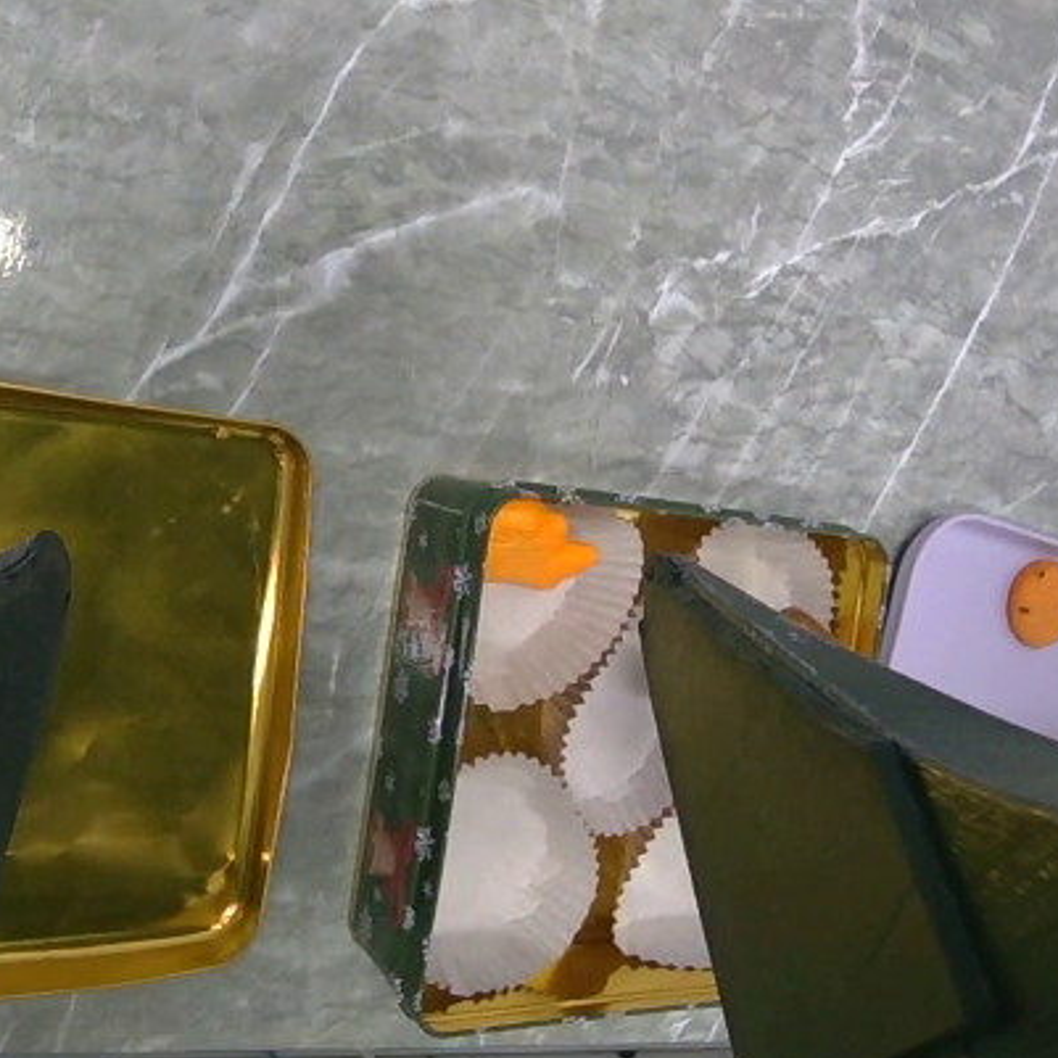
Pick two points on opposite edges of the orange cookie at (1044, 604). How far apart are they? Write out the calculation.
True size ~ 4.0 cm
Edge pixels: (1044, 560), (1044, 645)
Apparent size = 645 - 560 = 85 px
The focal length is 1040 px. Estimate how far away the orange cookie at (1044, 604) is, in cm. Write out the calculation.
Distance = focal length * true size / apparent size = 1040 * 4.0 / 85 = 48.9 cm
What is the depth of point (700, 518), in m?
0.365
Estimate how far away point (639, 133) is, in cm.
38.6
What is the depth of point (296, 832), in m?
0.347
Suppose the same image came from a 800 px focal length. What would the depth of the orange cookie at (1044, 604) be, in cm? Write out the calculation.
Distance = focal length * true size / apparent size = 800 * 4.0 / 85 = 37.6 cm
